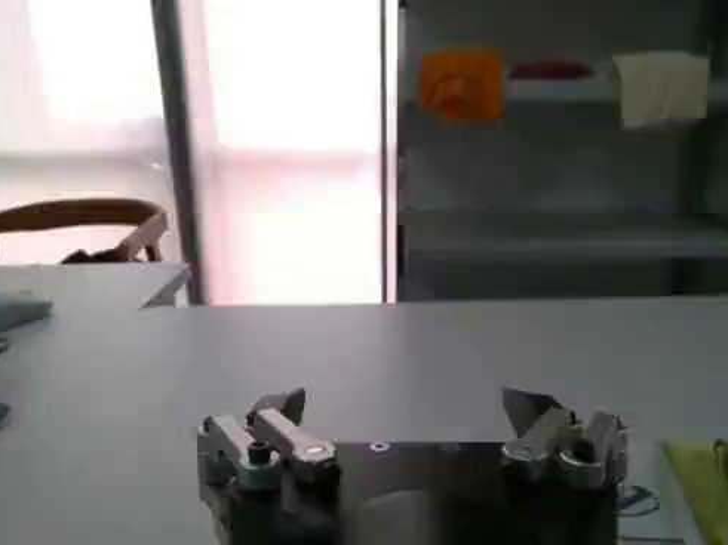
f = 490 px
camera depth of the surface at (564, 363) (feet): 1.5
closest to lens, the surface at (267, 71) or the surface at (586, 74): surface at (586, 74)
distance between the surface at (267, 71) and the surface at (57, 376) (feet): 4.5
viewer distance to the surface at (21, 157) (feet): 5.6
